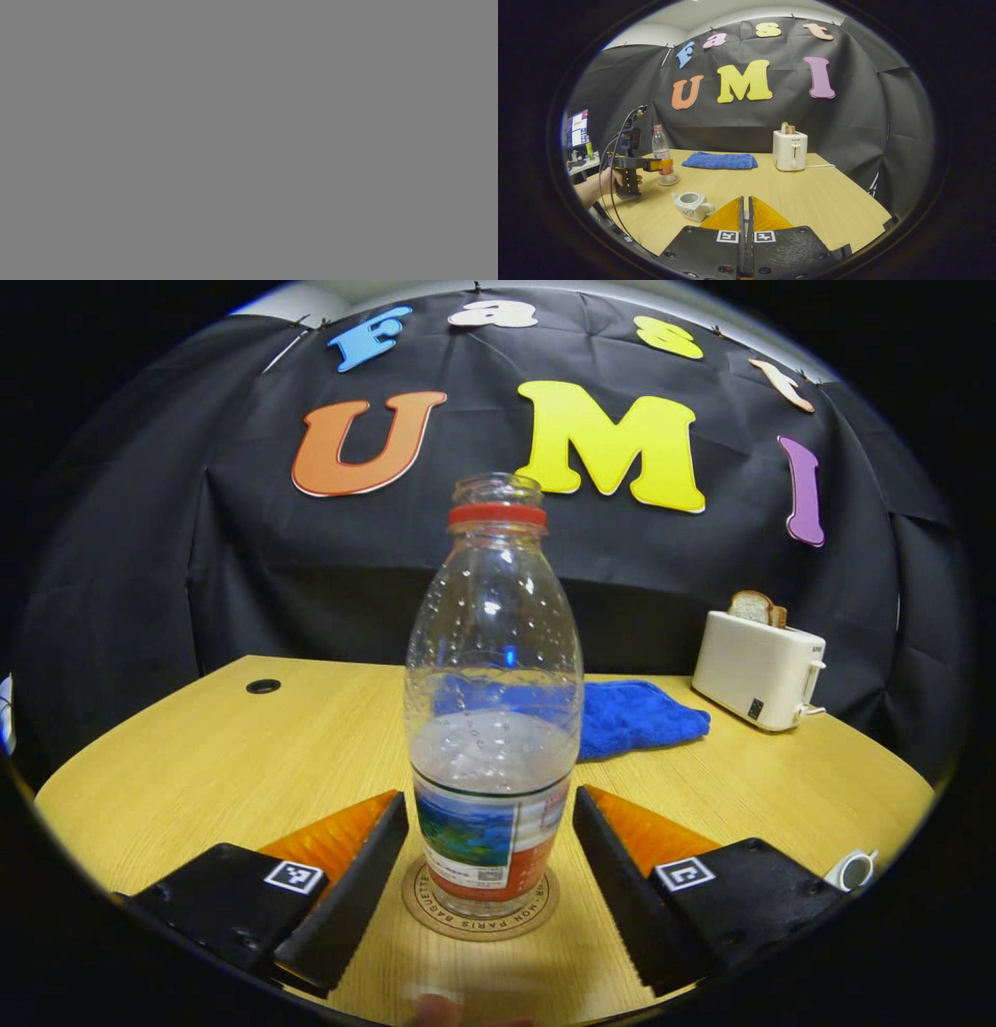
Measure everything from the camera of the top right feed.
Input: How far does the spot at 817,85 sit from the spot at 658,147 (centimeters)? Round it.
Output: 80
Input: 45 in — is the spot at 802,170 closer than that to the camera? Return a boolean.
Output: true
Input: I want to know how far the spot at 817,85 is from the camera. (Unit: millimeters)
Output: 526
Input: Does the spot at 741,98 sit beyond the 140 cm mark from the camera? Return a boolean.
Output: false
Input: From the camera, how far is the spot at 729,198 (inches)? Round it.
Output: 13
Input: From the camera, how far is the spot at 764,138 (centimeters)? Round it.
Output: 76
